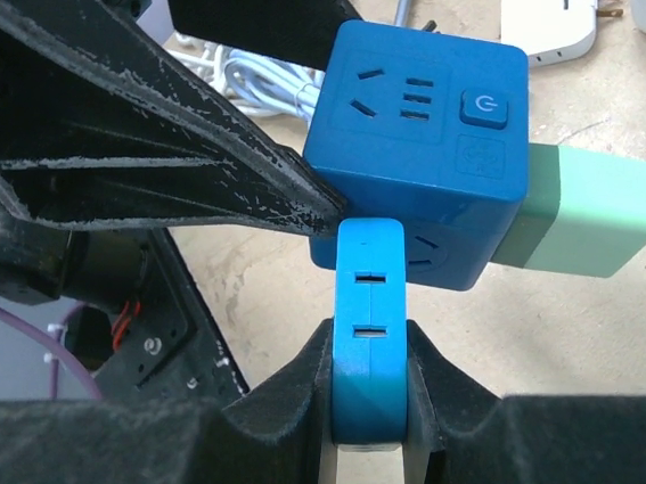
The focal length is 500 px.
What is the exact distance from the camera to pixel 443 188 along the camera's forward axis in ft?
0.399

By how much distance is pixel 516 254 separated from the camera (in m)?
0.152

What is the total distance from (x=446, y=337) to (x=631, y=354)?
0.098 m

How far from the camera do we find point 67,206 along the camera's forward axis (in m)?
0.137

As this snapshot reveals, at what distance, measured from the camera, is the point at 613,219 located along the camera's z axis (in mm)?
131

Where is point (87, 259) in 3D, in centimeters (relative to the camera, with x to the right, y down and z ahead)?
(-18.0, 1.3, 40.2)

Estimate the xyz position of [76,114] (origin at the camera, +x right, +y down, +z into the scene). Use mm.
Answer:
(-56, -29, 119)

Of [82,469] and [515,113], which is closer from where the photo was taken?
[82,469]

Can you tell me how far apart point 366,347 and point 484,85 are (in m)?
0.083

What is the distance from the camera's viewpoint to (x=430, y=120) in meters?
0.132

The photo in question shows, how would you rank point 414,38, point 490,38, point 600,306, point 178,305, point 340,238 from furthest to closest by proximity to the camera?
1. point 178,305
2. point 490,38
3. point 600,306
4. point 414,38
5. point 340,238

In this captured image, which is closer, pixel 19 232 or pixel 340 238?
pixel 340 238

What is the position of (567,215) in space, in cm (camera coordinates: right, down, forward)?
(6.9, -0.7, 13.3)

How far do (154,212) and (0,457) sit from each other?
10.9 centimetres

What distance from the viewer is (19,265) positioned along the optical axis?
34.3 cm

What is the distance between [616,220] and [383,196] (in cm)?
6.7

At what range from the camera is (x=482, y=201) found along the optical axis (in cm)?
12.1

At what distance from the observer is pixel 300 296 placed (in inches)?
14.06

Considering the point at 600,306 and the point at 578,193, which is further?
the point at 600,306

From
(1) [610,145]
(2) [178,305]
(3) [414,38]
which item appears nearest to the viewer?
(3) [414,38]

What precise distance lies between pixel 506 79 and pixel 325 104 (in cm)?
5.3

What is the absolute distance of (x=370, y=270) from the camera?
114 mm

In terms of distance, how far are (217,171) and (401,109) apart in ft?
0.170
